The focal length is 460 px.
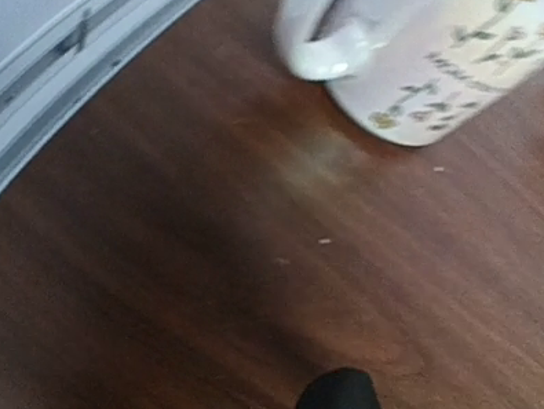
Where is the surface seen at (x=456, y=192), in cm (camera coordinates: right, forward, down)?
(9.8, 23.3, -0.7)

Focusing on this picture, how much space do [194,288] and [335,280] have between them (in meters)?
0.058

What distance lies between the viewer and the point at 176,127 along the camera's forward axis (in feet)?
0.598

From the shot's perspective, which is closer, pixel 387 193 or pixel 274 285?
pixel 274 285

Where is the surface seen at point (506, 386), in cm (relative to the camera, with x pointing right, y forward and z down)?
(11.9, 20.3, 9.2)

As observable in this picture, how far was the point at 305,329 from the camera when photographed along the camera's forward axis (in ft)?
0.567

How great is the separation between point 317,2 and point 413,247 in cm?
12.0

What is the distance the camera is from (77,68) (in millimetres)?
176

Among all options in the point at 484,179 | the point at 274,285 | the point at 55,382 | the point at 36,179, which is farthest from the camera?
the point at 484,179

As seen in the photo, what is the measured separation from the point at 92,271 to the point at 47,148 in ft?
0.163

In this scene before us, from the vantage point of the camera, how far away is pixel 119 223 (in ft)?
0.523

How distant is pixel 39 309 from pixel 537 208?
0.277 meters

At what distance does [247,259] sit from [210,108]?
66 millimetres

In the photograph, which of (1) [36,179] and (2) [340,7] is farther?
(2) [340,7]

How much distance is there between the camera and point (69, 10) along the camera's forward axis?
0.710 feet

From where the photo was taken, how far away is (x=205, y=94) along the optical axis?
0.634 feet

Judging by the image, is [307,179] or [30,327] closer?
[30,327]

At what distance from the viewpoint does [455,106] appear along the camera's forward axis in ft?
0.609

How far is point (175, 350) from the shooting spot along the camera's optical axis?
152 millimetres

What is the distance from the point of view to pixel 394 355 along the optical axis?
184 millimetres

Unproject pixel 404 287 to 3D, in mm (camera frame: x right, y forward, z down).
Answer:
(59, 198, 37)

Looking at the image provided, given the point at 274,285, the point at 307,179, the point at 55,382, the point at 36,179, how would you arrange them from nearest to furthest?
the point at 55,382 → the point at 36,179 → the point at 274,285 → the point at 307,179

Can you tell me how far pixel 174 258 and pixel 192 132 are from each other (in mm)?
52
